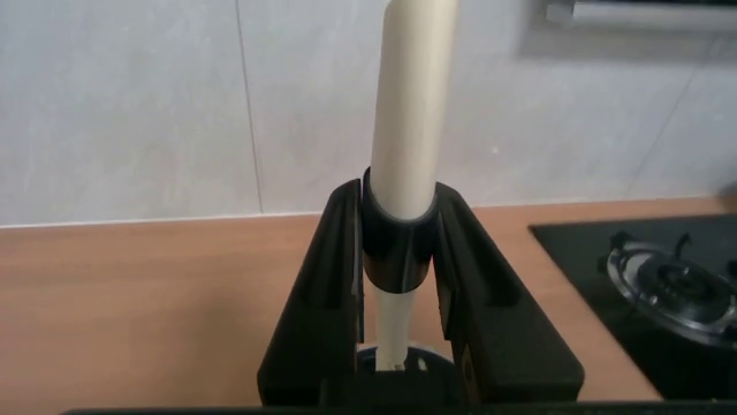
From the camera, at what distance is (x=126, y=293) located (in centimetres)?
48.7

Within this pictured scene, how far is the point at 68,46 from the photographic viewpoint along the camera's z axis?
479 millimetres

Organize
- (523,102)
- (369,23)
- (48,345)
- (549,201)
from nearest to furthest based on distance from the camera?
(48,345)
(369,23)
(523,102)
(549,201)

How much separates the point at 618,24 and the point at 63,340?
2.688 feet

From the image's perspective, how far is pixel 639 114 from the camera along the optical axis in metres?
0.720

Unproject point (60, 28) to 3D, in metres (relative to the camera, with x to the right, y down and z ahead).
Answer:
(-0.389, -0.232, 0.466)

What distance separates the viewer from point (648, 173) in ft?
2.737

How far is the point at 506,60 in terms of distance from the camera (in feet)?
1.962

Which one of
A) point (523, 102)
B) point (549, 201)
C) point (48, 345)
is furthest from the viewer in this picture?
point (549, 201)

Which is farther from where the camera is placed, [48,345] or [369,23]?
[369,23]

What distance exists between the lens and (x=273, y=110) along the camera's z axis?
22.94 inches

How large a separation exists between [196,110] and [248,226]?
0.198m

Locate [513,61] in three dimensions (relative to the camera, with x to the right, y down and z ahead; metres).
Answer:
(0.239, -0.244, 0.602)

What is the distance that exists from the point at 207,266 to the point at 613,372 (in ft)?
1.877

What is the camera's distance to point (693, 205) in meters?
0.800

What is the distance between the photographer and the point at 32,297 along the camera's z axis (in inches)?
18.31

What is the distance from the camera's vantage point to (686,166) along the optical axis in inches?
30.50

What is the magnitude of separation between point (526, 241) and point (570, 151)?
0.227 m

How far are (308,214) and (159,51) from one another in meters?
0.331

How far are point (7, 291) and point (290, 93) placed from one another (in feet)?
1.497

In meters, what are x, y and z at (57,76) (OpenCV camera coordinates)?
(-0.422, -0.183, 0.499)

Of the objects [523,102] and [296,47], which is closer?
[296,47]
